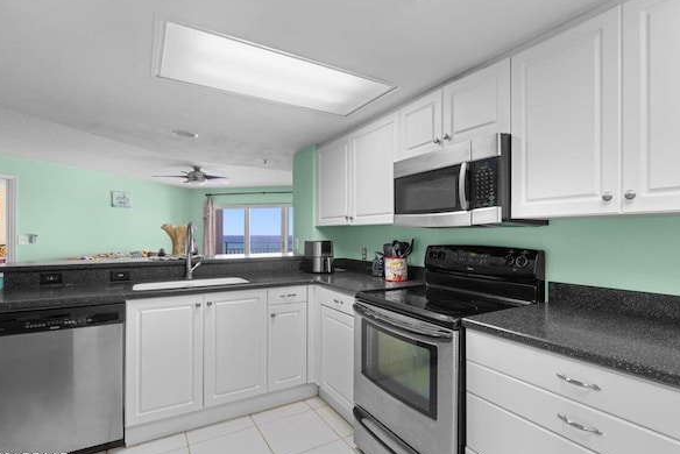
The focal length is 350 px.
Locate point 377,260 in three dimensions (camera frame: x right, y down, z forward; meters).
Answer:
(0.31, 0.27, 2.84)

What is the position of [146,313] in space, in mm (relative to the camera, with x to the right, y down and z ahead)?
(-1158, 520, 2093)

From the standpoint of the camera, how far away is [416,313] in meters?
1.61

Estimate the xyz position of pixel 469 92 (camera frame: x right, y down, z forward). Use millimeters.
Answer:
(676, -699, 1802)

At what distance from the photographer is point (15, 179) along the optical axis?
5.03m

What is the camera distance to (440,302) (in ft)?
5.88

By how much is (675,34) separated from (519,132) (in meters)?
0.56

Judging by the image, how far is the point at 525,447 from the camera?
3.96ft

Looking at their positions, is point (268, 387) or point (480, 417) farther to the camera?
point (268, 387)

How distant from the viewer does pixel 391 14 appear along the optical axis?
1.43m

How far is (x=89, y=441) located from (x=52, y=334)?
25.4 inches

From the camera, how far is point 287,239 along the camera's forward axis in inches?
341

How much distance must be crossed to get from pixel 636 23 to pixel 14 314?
2.98 metres

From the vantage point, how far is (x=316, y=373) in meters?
2.64

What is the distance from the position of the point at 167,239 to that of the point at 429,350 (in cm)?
736

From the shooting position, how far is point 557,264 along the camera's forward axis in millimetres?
1704

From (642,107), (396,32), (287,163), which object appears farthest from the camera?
(287,163)

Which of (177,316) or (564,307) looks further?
(177,316)

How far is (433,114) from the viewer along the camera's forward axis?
6.64ft

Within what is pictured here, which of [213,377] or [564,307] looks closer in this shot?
[564,307]

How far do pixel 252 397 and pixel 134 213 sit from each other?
5.91 metres

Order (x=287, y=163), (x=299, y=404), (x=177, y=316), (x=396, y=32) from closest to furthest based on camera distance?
(x=396, y=32)
(x=177, y=316)
(x=299, y=404)
(x=287, y=163)

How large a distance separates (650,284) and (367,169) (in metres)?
1.75
